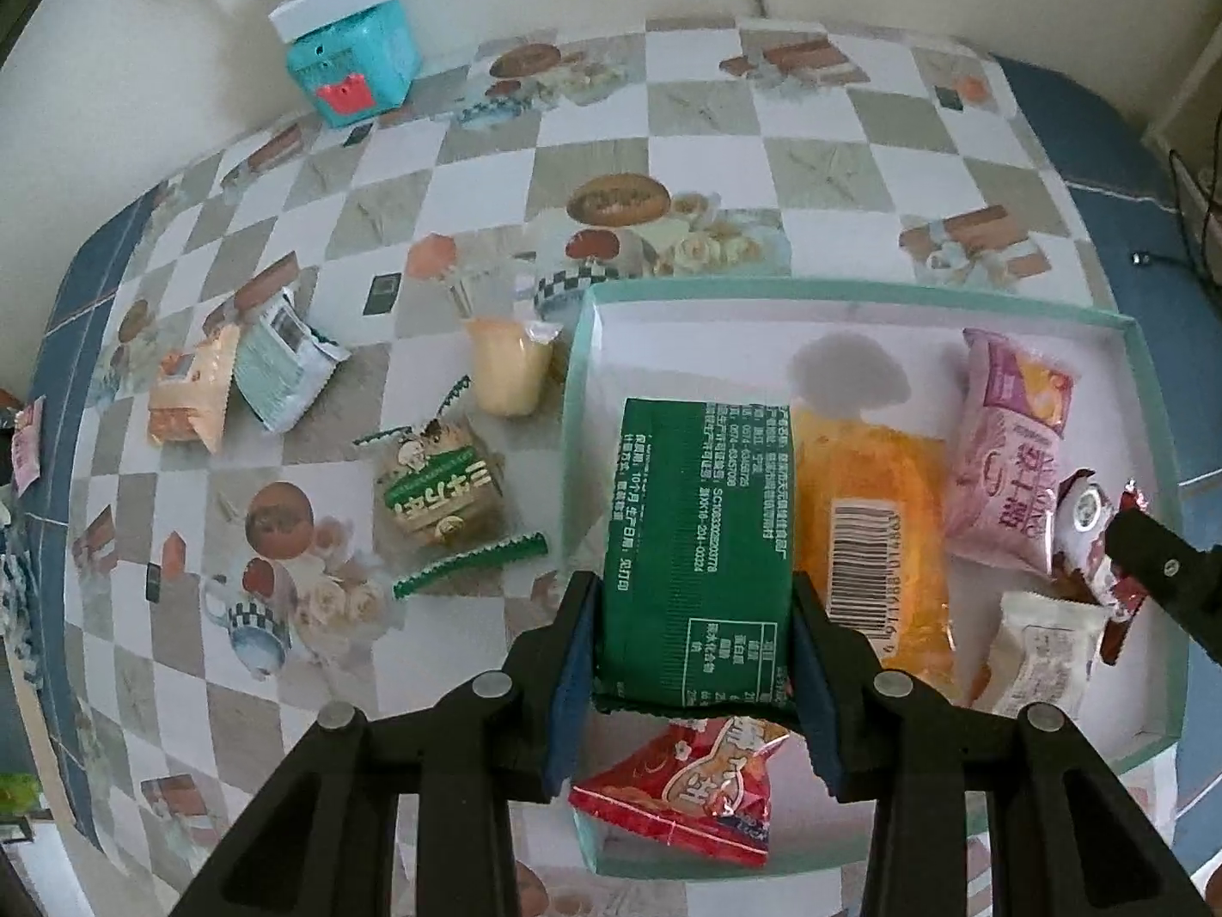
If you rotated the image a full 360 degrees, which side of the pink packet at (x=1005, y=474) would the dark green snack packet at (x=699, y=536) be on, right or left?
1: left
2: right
1
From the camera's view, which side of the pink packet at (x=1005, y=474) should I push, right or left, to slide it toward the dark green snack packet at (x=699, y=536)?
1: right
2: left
1
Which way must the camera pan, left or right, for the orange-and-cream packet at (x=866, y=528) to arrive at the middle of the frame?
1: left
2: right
2
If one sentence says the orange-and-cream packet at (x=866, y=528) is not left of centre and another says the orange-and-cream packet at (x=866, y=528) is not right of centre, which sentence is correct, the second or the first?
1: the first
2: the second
1
